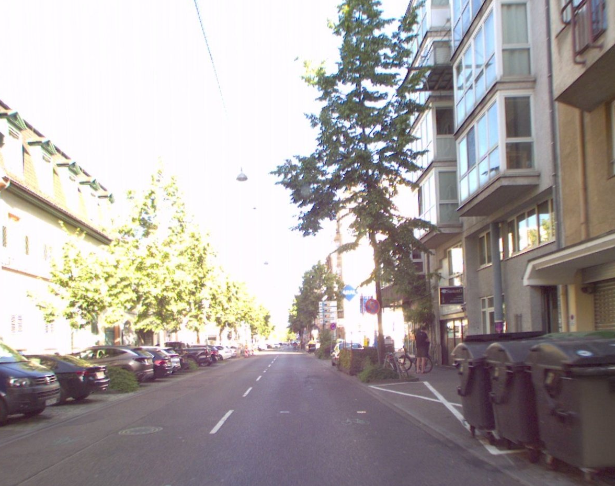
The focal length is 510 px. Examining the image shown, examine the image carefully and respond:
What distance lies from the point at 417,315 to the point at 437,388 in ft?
33.0

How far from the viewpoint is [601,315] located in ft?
42.7

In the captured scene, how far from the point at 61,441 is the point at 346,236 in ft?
35.6

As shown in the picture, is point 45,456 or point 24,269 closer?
point 45,456

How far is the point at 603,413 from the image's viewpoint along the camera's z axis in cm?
472

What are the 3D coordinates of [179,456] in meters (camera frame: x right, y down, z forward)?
(-1.72, 2.82, 6.34)

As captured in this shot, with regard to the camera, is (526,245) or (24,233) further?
(24,233)

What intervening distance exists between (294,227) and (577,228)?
8892 millimetres

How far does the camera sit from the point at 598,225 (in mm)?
12600

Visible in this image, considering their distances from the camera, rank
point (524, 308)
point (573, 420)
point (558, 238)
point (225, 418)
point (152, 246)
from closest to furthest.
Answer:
point (573, 420) → point (225, 418) → point (558, 238) → point (524, 308) → point (152, 246)

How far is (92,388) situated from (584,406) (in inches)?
493

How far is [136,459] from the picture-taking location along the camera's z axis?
20.4ft

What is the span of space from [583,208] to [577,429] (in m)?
9.47

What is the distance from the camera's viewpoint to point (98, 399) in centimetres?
1421

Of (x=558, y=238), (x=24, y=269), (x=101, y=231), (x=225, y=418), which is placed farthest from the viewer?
(x=101, y=231)

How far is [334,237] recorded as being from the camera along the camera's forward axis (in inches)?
2661

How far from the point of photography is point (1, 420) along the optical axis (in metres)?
9.61

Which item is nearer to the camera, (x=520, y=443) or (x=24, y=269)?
(x=520, y=443)

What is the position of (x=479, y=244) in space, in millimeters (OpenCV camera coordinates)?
(6861, 189, 21112)

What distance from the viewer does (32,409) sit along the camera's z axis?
33.2 feet

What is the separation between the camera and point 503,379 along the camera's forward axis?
6096 mm

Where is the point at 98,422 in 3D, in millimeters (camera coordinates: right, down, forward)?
(-4359, 3650, 9832)

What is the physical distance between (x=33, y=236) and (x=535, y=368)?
25090mm
